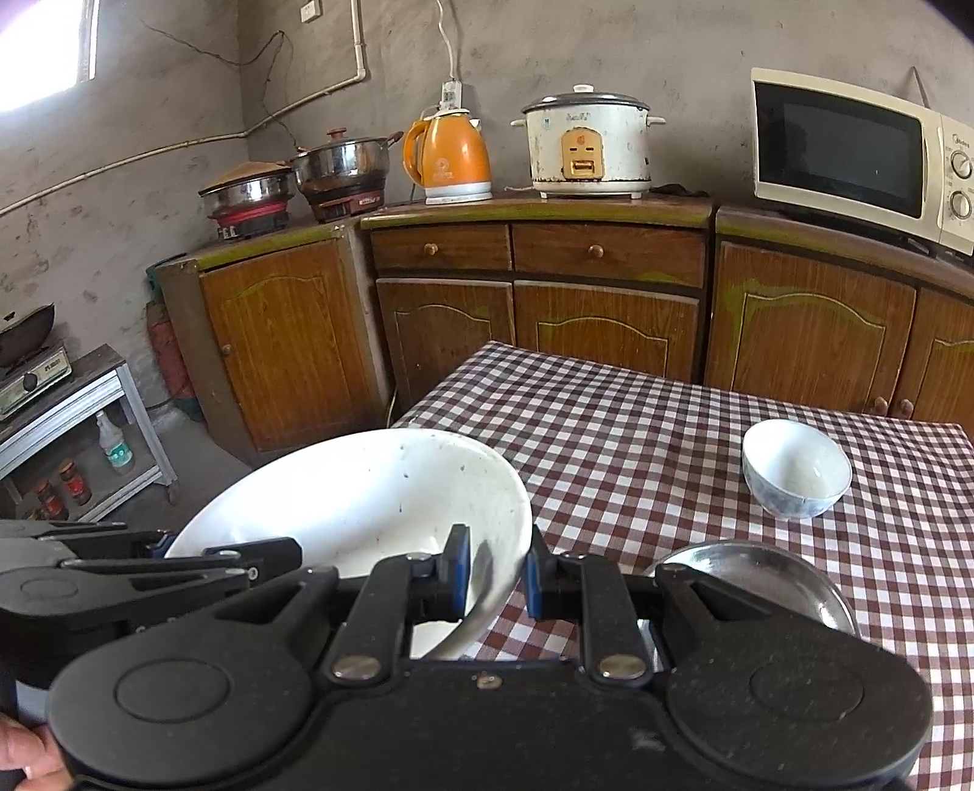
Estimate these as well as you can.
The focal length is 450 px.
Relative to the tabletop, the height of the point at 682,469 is 0.0 centimeters.
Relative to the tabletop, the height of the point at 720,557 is 2.5 centimeters.
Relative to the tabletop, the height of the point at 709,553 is 2.9 centimeters.
